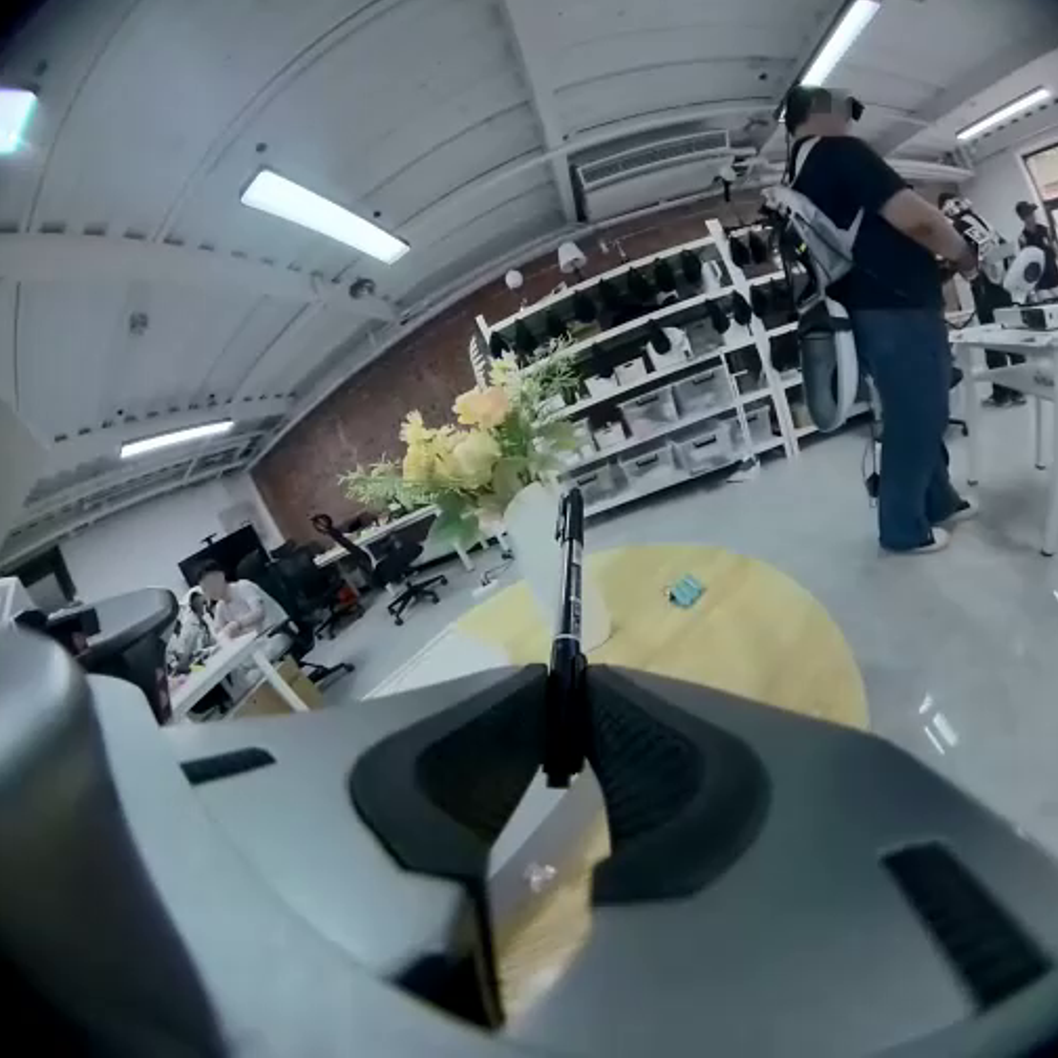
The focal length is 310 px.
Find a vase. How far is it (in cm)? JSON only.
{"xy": [532, 515], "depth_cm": 30.3}
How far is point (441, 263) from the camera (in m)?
2.480
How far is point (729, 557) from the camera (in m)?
0.398
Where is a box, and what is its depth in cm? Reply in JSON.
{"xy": [649, 410], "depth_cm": 230.9}
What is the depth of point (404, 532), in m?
3.507
